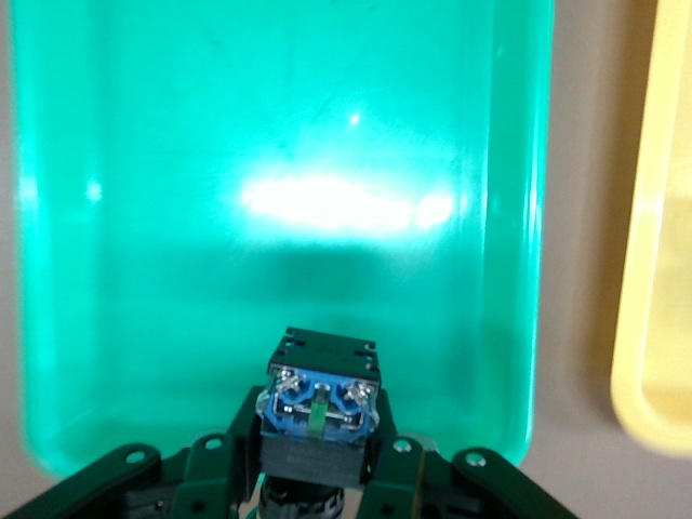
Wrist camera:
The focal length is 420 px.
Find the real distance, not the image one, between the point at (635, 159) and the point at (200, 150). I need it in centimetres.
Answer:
23.4 cm
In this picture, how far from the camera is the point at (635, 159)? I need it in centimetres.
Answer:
22.5 cm
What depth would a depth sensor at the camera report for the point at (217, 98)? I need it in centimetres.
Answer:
22.0 cm
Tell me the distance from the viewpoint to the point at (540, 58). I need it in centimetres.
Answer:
20.1 cm
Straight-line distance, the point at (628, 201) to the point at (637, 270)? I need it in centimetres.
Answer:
4.7 cm
